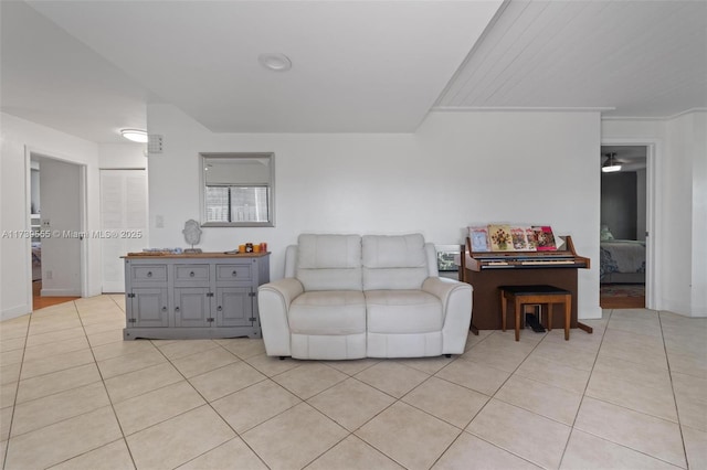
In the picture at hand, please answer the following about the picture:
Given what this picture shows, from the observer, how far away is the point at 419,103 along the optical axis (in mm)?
2459

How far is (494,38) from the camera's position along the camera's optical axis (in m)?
1.98

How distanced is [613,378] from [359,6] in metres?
2.84

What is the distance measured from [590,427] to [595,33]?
2465 millimetres

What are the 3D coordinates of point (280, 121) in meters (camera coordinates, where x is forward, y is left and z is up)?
(2.91, 0.75, 1.16)

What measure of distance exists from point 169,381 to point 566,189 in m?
4.27

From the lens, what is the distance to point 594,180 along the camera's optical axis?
3279mm

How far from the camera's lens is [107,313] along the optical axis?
11.8 feet

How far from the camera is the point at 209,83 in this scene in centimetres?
215

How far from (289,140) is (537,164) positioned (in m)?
2.87

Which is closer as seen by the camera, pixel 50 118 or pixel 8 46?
pixel 8 46

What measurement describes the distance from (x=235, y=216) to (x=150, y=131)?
1.31 m

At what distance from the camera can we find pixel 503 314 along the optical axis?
2814 mm

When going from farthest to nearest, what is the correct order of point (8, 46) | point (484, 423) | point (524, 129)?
1. point (524, 129)
2. point (8, 46)
3. point (484, 423)

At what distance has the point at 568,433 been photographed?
1.47m

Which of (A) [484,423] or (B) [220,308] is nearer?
(A) [484,423]

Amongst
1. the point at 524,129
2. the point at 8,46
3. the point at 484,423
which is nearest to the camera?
the point at 484,423

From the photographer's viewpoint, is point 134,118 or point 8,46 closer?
point 8,46

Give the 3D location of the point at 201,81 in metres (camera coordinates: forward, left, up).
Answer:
(2.11, 1.13, 1.14)

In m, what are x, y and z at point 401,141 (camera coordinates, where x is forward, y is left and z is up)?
(3.27, -0.55, 1.07)

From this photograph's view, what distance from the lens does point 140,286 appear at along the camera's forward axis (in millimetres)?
2771

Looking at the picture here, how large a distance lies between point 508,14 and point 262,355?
3.01 m

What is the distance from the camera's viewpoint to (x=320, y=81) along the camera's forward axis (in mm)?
2129
